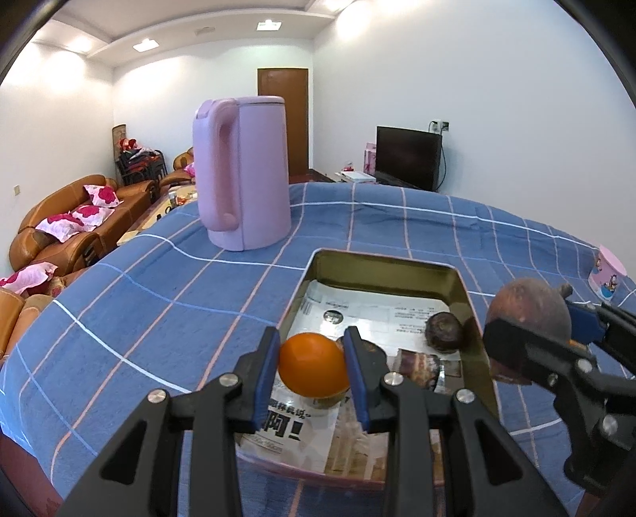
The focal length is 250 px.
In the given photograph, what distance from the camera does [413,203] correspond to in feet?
1.244

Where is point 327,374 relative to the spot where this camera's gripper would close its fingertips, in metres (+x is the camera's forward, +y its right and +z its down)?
(-0.024, 0.008, 0.013)

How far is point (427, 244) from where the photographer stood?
34.7 cm

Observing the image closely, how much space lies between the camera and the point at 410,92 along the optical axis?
1474 mm

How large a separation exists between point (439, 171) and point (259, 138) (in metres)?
1.662

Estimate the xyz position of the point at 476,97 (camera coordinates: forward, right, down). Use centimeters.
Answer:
(94.0, 101.8, -107.7)

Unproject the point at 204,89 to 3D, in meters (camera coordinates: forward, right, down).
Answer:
(2.821, -1.717, -2.955)

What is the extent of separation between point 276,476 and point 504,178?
5.119ft

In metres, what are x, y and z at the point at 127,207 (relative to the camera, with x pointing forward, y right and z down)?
(1.944, -1.929, -0.674)

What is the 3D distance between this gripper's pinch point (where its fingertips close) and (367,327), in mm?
101

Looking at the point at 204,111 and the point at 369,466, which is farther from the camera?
the point at 204,111

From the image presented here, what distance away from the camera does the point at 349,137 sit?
8.804ft

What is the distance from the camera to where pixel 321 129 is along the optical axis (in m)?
3.450

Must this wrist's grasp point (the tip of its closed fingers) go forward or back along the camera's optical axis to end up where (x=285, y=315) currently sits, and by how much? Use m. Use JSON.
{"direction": "forward", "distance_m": 0.034}

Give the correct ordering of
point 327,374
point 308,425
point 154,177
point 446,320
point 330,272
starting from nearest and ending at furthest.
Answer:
point 327,374 < point 308,425 < point 446,320 < point 330,272 < point 154,177

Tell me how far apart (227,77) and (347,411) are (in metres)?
4.460

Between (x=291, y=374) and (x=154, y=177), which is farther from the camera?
(x=154, y=177)

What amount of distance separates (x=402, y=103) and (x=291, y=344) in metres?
2.259

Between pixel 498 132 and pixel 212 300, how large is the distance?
5.203ft

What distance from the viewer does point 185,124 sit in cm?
302.3

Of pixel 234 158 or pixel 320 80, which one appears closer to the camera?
pixel 234 158

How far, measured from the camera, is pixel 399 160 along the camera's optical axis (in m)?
1.688

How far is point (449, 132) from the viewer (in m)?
1.272

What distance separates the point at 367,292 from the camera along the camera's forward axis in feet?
0.833

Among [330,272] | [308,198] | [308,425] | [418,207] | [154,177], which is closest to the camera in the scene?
[308,425]

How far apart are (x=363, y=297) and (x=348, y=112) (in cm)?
305.8

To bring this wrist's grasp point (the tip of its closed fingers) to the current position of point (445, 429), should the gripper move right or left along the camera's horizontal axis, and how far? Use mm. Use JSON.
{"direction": "right", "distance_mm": 46}
